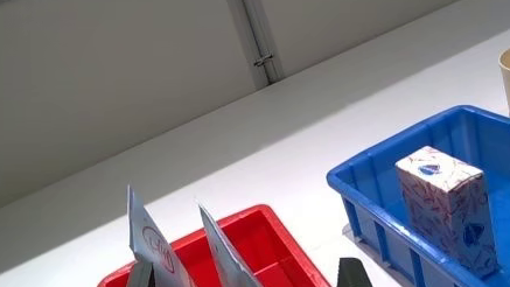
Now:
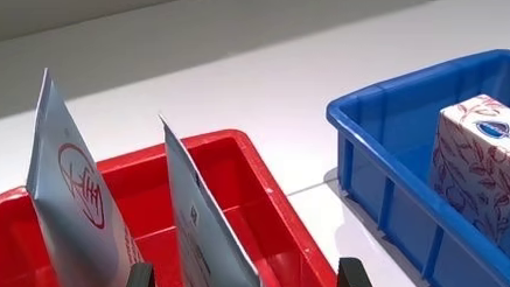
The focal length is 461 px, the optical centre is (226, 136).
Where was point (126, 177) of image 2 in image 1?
[191, 251]
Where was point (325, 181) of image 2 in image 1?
[343, 233]
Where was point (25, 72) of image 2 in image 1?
[108, 189]
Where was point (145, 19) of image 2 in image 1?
[193, 130]
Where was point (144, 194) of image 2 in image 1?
[205, 262]
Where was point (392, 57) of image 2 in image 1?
[392, 124]
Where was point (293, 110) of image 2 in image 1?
[315, 182]
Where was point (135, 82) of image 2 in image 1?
[192, 182]
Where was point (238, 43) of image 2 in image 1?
[268, 136]
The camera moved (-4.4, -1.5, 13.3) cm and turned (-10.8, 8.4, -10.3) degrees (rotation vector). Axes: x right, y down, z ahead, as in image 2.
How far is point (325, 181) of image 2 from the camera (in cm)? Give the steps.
Match in image 1: (343, 233)
Lens distortion: small
Corrected for the turn = (343, 233) rotated by (10.8, -8.4, 10.3) degrees = (261, 156)
Shift in x = 261 - 325 = -64 px
Pixels from centre = 261 - 226 = 35 px
Depth = (focal length · move right - pixels from centre · move ahead) / shift = (461 · (-4.4) - 35 · 13.3) / (-64) = (-2028.4 - 465.5) / (-64) = -2493.9 / (-64) = 39.0 cm
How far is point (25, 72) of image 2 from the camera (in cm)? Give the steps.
Match in image 1: (108, 189)
Lens distortion: small
Corrected for the turn = (108, 189) rotated by (10.8, -8.4, 10.3) degrees = (33, 73)
Shift in x = 33 - 25 = 8 px, too small to triangulate
Depth by eye ≈ 58.0 cm
